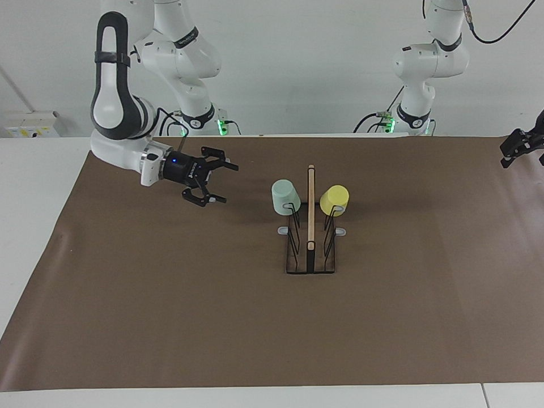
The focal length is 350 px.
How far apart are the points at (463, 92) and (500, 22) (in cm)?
37.4
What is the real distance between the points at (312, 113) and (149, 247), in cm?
125.2
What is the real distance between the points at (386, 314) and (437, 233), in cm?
29.7
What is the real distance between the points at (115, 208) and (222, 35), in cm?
94.4
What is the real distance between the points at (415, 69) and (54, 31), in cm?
153.1
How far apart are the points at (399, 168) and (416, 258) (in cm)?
33.8
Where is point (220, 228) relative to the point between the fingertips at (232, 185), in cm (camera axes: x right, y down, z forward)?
-6.5, 11.9, 13.8
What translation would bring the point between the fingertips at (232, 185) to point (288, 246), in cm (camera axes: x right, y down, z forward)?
13.5, 16.8, 10.6
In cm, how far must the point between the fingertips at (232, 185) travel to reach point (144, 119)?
24.7
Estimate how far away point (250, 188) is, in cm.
110.6
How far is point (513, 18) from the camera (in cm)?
156.8
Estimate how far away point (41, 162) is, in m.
1.153
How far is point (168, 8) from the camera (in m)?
0.961
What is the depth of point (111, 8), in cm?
72.8
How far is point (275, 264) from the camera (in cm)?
95.7
